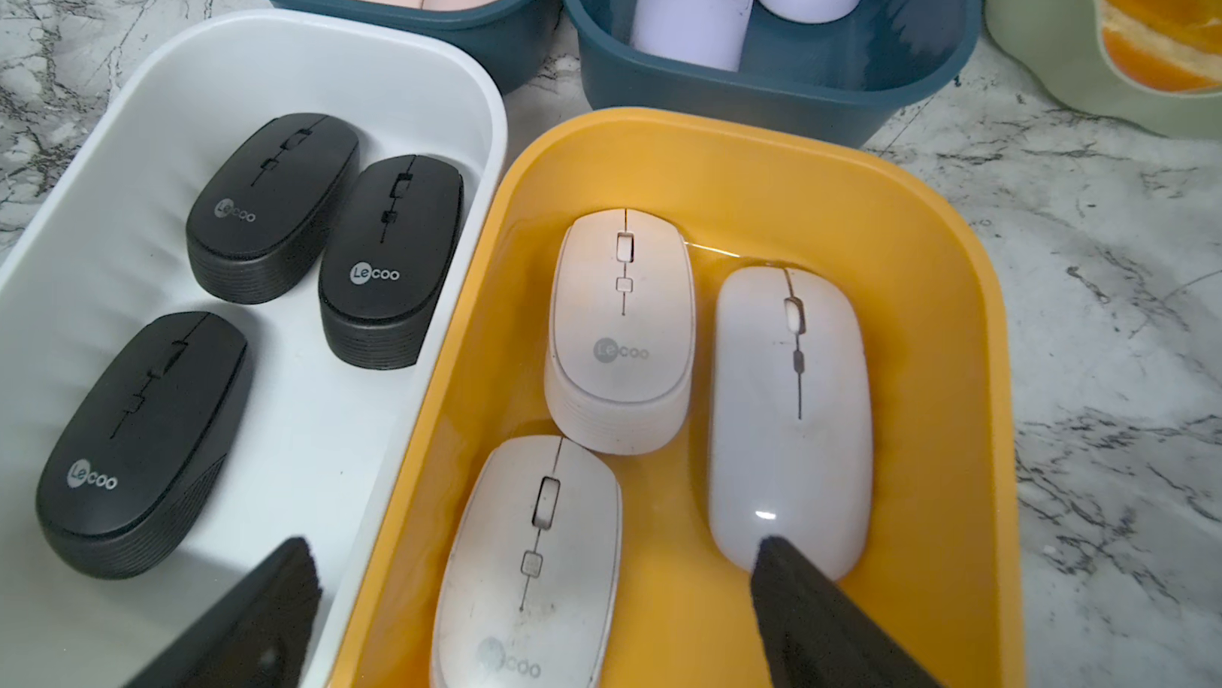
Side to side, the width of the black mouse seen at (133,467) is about 6 cm.
